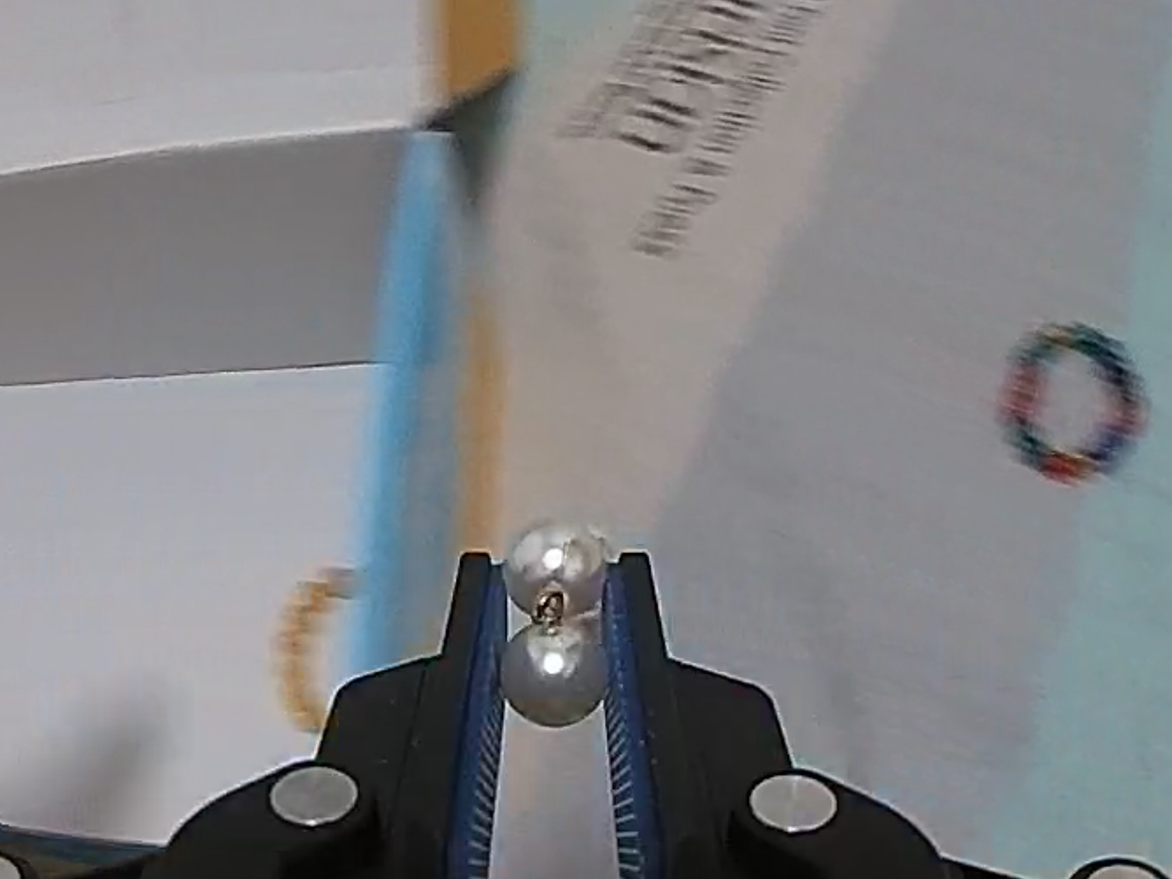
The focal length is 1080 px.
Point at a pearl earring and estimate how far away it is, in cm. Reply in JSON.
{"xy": [553, 676], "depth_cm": 11.6}
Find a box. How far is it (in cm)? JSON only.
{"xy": [79, 272], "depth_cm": 40.3}
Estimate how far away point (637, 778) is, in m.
0.081
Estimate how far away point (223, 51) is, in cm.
57.2
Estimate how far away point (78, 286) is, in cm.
40.8
